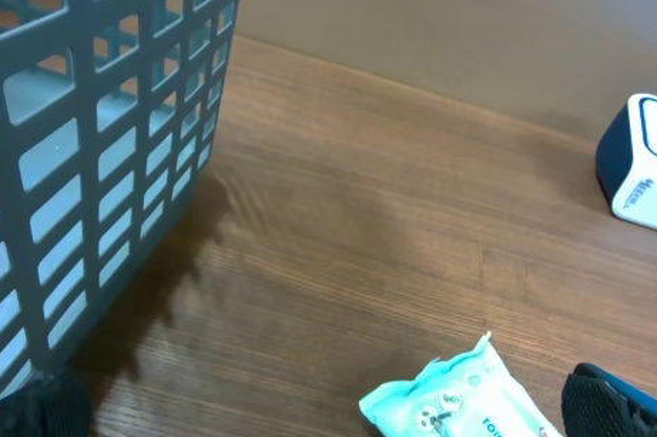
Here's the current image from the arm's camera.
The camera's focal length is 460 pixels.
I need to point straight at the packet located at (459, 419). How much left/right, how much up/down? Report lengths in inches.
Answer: 2.5 inches to the right, then 4.2 inches down
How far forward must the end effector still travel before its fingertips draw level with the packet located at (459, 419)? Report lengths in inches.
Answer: approximately 3.4 inches
